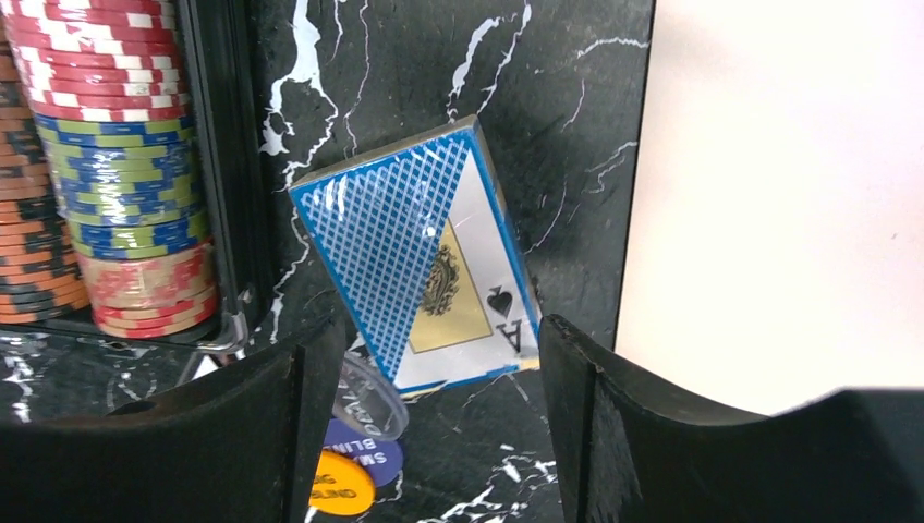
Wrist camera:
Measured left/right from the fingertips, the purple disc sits 0.04 meters left.
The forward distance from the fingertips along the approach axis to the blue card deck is 0.02 meters.
